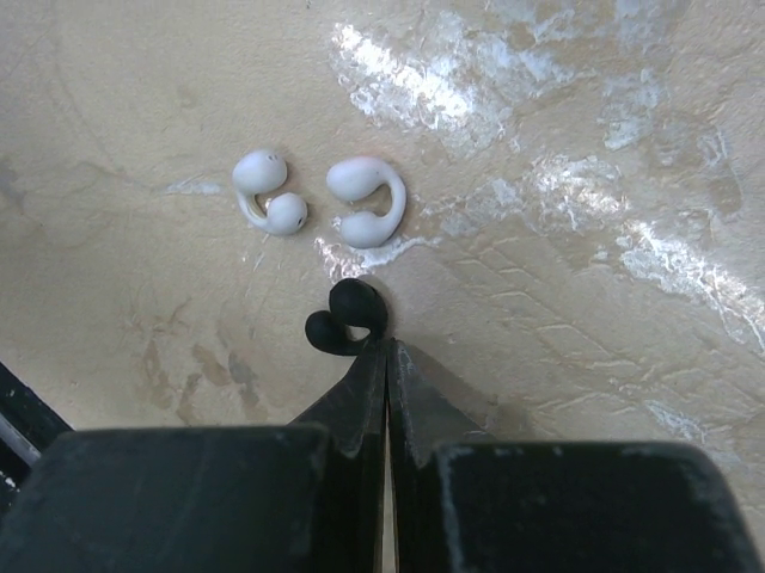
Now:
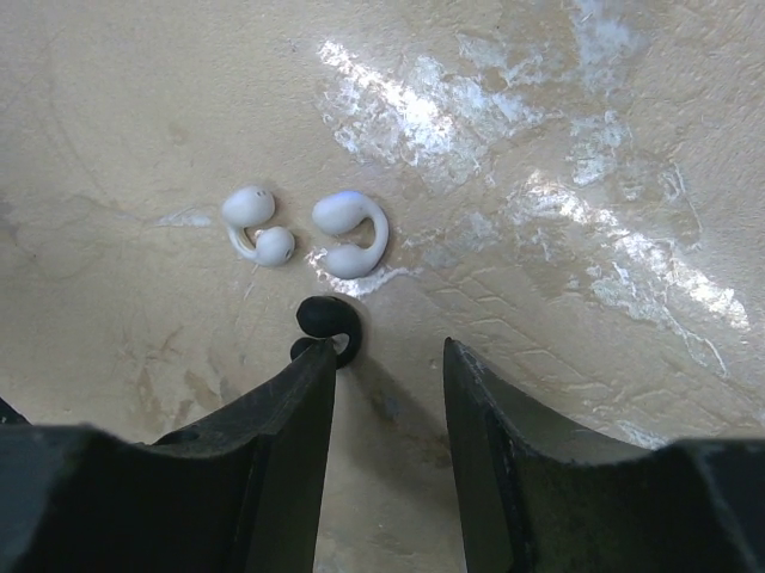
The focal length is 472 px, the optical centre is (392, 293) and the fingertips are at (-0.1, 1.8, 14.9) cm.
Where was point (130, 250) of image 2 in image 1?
[138, 219]
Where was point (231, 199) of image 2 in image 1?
[241, 165]
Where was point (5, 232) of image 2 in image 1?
[11, 200]
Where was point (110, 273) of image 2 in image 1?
[117, 243]
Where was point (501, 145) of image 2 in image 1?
[527, 106]
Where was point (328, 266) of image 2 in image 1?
[342, 236]
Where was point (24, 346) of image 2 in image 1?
[31, 318]
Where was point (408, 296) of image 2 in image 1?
[425, 267]
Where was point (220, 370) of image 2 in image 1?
[229, 343]
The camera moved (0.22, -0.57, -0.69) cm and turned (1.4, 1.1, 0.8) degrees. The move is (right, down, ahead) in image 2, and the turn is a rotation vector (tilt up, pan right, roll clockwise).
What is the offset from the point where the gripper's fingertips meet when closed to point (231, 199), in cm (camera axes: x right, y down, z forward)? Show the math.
In image 1: (241, 165)
Lens distortion: small, but the shift is too small to rely on once the turn is undone
Depth: about 15.4 cm
Right of the camera = (x - centre x) * depth / focal length = (231 - 392) * 15.4 / 472 = -5.3 cm
Down from the camera = (y - centre y) * depth / focal length = (199 - 293) * 15.4 / 472 = -3.1 cm
Offset = (right, down, depth) - fingertips = (-5.3, -3.1, 15.4) - (-0.1, 1.8, 14.9) = (-5.2, -4.9, 0.5) cm
Between the fingers? no
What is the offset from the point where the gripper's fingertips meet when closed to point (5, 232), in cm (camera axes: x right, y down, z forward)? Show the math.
In image 1: (11, 200)
Lens distortion: small
With the camera's turn undone = (11, 200) rotated by (-1.4, -1.1, -0.8) degrees = (-4, 216)
Disparity in y = 216 - 232 = -16 px
Pixels from centre = 216 - 293 = -77 px
Depth = (focal length * move down - pixels from centre * move ahead) / disparity = (472 * (-0.57) - (-77) * (-0.69)) / (-16) = (-269.04 - 53.13) / (-16) = -322.17 / (-16) = 20.1 cm
Right of the camera: about -16.7 cm
Down from the camera: about -2.7 cm
Offset = (right, down, depth) - fingertips = (-16.7, -2.7, 20.1) - (-0.1, 1.8, 14.9) = (-16.6, -4.5, 5.2) cm
Between the fingers? no
